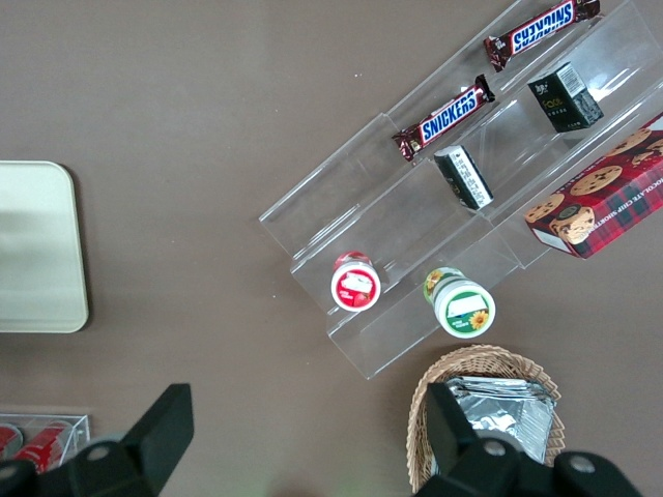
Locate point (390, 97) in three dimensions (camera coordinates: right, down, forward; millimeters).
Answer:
(72, -203, 565)

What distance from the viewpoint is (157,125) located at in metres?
0.569

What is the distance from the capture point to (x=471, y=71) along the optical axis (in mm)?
558

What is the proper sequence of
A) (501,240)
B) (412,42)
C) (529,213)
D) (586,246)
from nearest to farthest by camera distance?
(586,246), (529,213), (501,240), (412,42)

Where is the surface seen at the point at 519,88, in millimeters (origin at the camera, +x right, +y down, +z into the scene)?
(238, -206, 541)

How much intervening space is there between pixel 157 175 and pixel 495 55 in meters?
0.475

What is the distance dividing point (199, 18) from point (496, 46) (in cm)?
38.1

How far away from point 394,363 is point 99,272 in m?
0.466

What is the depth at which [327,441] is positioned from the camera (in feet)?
2.179

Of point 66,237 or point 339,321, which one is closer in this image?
point 339,321

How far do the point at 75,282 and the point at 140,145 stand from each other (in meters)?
0.227

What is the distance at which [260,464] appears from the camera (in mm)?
670

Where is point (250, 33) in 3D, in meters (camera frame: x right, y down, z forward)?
(-0.116, -0.281, 0.548)

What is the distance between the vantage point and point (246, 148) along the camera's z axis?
57.6cm

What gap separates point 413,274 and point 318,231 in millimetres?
151

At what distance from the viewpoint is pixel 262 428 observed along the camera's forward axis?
0.659m

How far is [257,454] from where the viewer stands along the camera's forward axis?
0.667 meters

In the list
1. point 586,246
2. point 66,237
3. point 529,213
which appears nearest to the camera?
point 586,246

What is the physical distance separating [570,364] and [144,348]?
665 millimetres

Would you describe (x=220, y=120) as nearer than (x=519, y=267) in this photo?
No

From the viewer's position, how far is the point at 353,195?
0.590m

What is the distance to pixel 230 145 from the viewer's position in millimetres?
575
